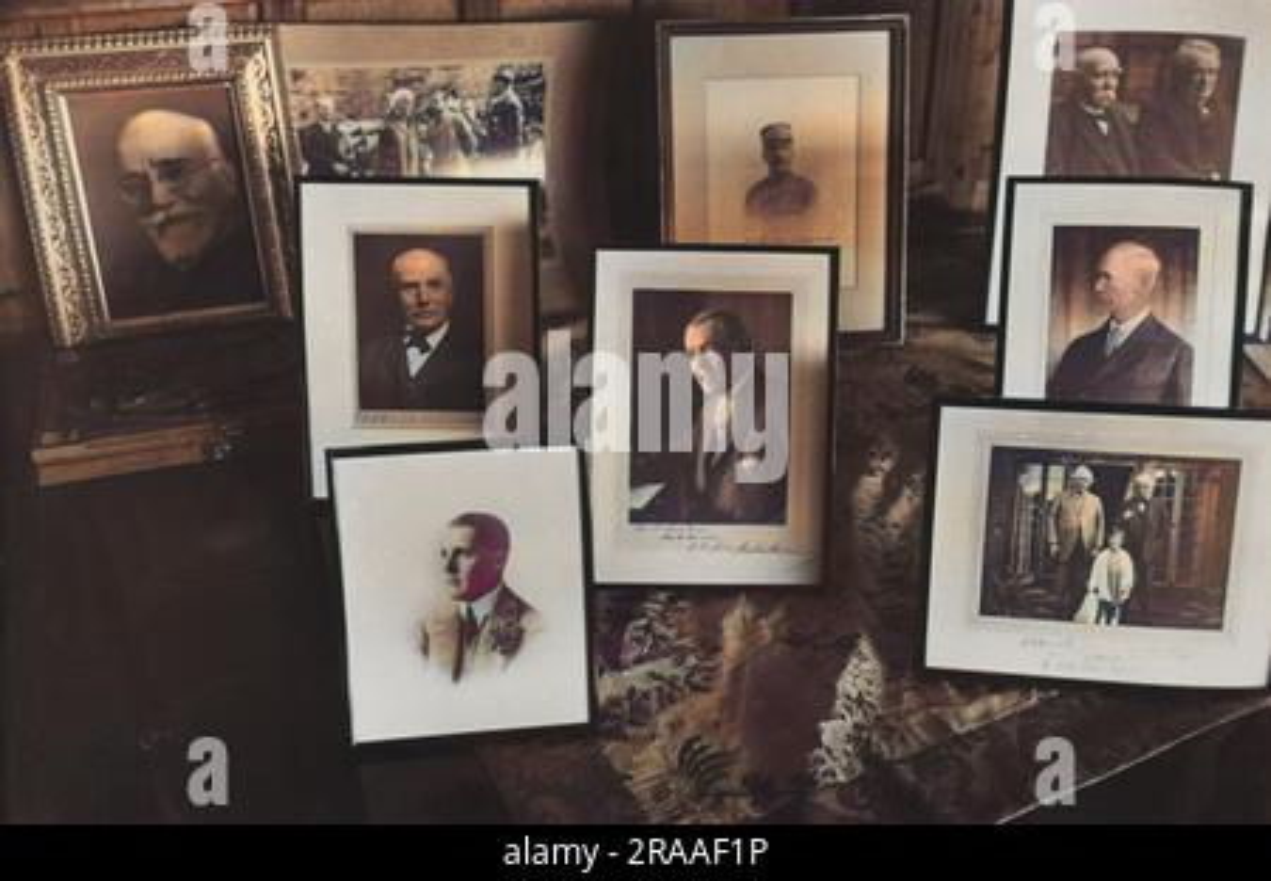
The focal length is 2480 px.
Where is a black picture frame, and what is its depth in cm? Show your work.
Position in the image: (828, 413)
Edge pixels: (752, 247), (761, 588)
Apparent size = √((761 − 752)² + (588 − 247)²) = 341 px
Actual size ≈ 30.0 cm
Depth = focal length × actual size ÷ apparent size = 2480 × 30.0 ÷ 341 = 218.2 cm
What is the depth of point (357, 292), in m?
2.242
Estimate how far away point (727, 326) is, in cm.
218.5
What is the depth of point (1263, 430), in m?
2.087
